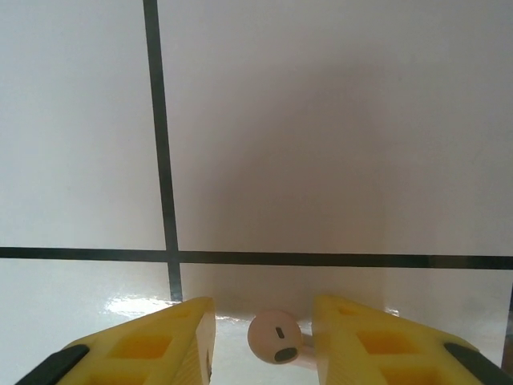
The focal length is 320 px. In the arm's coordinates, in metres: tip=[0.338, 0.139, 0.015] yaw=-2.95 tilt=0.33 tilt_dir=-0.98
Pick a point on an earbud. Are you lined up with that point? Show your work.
Earbud: pixel (276, 337)
Going straight down, the gripper lands at: (263, 311)
Gap right in the picture ~ 0.004 m
Gap up in the picture ~ -0.005 m
Picture right, in the arm's axes = (cos(yaw), sin(yaw)) = (cos(-2.95), sin(-2.95)) = (-0.982, -0.190)
Picture up, in the arm's axes = (-sin(yaw), cos(yaw)) = (0.190, -0.982)
Move = gap right * picture right + gap up * picture up = 0.004 * (-0.982, -0.190) + (-0.005) * (0.190, -0.982) = (-0.005, 0.004) m
Target = tip + move = (0.338, 0.139) + (-0.005, 0.004) = (0.333, 0.143) m
Distance to move = sqrt((-0.005)**2 + 0.004**2) = 0.006 m
Lined up (within 0.02 m)? 0.006 < 0.02, so yes
